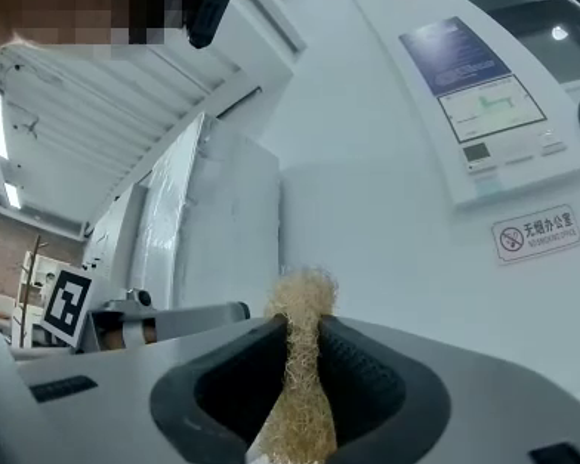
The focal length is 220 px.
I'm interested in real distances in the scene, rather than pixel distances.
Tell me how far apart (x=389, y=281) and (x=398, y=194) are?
268 mm

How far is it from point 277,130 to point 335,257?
0.73 m

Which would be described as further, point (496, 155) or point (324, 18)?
point (324, 18)

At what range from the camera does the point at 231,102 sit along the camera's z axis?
137.9 centimetres

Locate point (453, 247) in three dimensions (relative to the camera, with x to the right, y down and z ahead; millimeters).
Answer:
(437, 51, 518)

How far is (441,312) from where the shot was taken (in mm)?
499

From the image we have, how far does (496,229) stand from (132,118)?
2.58 meters

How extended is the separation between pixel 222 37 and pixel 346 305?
1392 millimetres

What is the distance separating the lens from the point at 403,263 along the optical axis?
58.9 cm

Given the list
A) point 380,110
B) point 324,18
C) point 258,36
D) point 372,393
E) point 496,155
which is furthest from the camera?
point 324,18

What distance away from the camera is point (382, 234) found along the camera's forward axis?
25.37 inches

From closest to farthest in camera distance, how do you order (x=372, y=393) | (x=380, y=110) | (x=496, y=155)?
(x=372, y=393), (x=496, y=155), (x=380, y=110)

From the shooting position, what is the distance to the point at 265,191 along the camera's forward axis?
785 mm

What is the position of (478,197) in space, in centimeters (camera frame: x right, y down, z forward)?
(49.0, -8.0, 46.8)

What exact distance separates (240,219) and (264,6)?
130.5 centimetres

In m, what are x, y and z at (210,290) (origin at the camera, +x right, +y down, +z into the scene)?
(-0.192, 0.144, 0.530)

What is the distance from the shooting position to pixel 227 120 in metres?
1.46

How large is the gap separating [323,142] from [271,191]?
1.014 feet

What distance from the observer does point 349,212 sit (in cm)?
72.7

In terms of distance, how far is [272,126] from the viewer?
1.10 metres

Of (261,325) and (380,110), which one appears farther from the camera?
(380,110)

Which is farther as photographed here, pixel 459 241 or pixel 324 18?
pixel 324 18

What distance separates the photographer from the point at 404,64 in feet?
2.27
